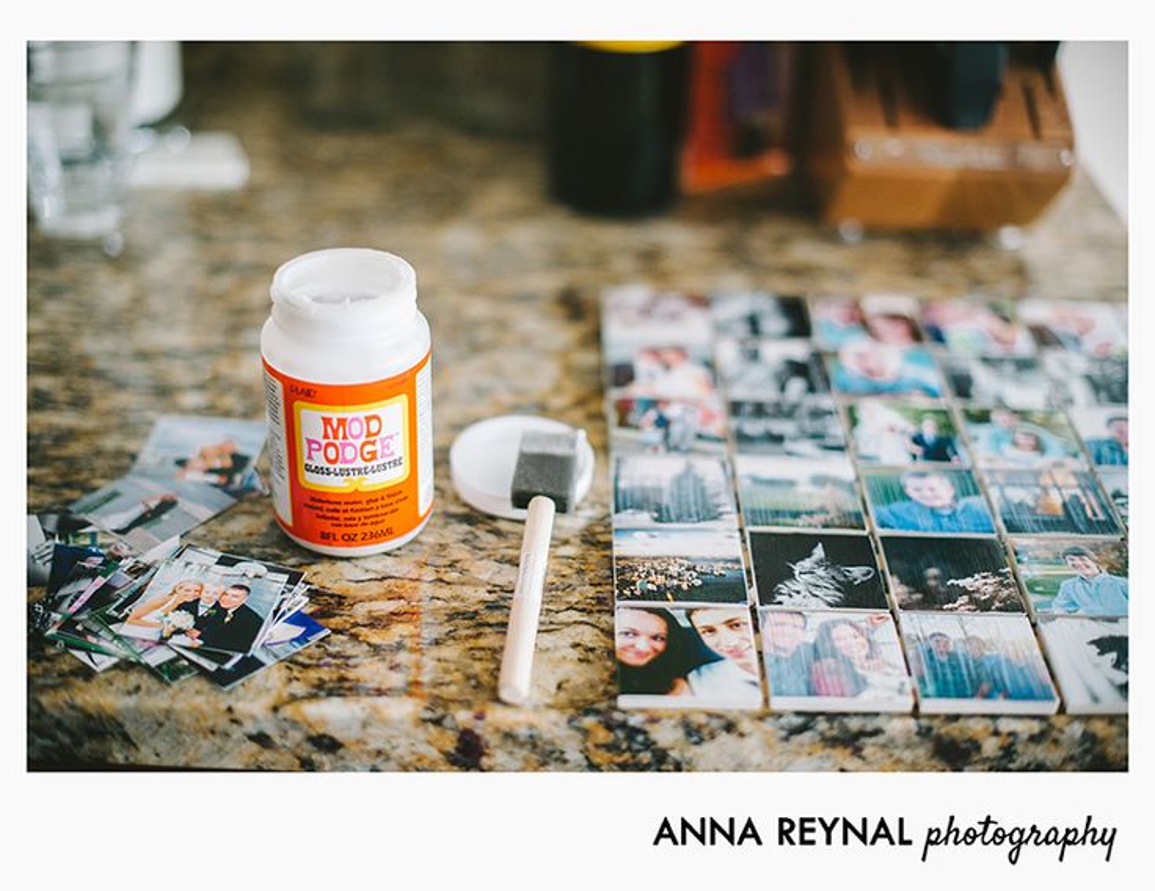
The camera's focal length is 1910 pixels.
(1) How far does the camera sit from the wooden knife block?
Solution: It's roughly 900 mm from the lens.
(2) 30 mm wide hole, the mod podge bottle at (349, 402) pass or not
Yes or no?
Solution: No.
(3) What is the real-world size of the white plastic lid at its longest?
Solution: It comes to about 58 mm.
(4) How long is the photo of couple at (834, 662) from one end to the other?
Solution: Best guess, 54 mm.
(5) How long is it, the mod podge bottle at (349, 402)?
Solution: That's around 111 mm.
